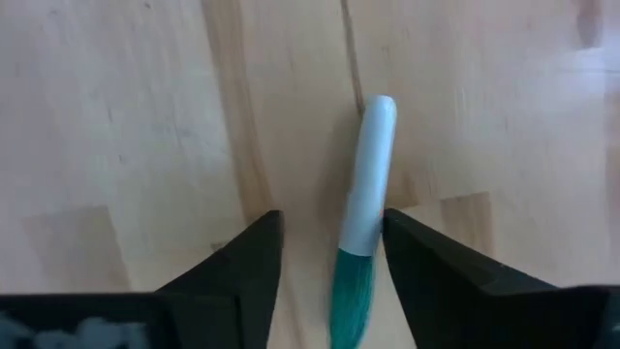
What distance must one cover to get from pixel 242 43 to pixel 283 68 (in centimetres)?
1.5

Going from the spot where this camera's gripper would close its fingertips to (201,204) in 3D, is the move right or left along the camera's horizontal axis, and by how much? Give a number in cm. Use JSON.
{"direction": "left", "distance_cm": 4.6}

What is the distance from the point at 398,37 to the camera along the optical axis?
10.2cm

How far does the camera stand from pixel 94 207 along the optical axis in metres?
0.102

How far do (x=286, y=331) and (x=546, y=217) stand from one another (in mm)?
104

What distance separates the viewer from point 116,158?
101 millimetres

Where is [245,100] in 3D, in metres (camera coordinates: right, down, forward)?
(-0.020, -0.023, 0.101)

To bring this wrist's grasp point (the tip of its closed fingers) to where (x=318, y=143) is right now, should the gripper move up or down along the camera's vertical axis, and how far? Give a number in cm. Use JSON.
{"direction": "up", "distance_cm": 2.8}

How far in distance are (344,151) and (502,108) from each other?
57 mm

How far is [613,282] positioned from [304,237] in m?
0.121

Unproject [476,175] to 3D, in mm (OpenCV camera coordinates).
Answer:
(59, 1, 110)

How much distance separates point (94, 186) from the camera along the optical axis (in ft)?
0.332

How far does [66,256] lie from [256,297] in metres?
0.074

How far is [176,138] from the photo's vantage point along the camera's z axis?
10.1 centimetres

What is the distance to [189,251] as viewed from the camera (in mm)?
106

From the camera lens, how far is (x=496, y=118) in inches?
4.26

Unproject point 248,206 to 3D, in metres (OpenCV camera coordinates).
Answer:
(-0.020, 0.011, 0.106)

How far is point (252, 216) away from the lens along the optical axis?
106 millimetres

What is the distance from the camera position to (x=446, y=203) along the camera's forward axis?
0.111 metres

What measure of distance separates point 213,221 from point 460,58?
9.9cm

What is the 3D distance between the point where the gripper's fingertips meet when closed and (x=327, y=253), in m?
0.011

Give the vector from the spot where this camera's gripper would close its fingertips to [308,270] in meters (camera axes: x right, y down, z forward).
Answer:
(-0.010, 0.016, 0.001)
